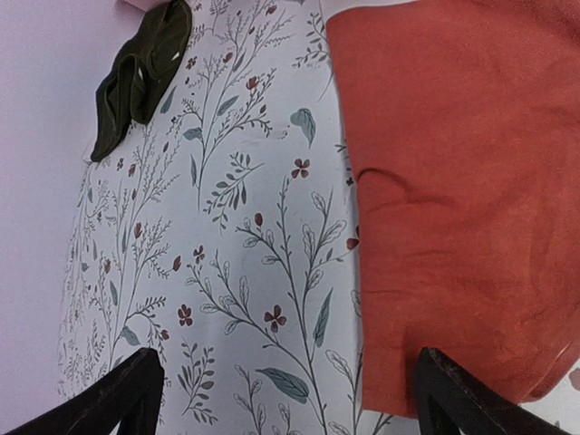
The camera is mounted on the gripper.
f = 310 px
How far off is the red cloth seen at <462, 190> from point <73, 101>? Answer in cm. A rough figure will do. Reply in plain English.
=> That's roughly 50 centimetres.
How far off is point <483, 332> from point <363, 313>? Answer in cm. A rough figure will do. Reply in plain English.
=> That's roughly 5 centimetres.
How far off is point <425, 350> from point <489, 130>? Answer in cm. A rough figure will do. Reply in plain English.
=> That's roughly 9 centimetres.
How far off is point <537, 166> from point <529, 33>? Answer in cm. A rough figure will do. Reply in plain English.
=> That's roughly 7 centimetres.
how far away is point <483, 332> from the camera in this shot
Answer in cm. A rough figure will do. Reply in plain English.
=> 10 centimetres or so.
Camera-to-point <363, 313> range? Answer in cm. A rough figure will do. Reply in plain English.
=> The camera is 12 centimetres from point <363, 313>.
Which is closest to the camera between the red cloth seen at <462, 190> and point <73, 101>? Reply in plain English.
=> It's the red cloth seen at <462, 190>.
